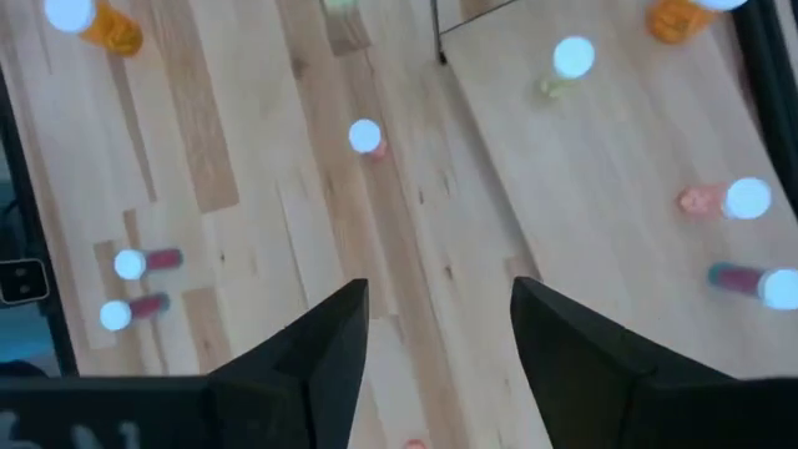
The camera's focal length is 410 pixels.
- In the camera image, is the orange bottle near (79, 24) up or down from the cap near (746, 205)?
- Up.
- The orange bottle stays put; if you carried the cap near (746, 205) there, would you move it right or left across the image?
- Left.
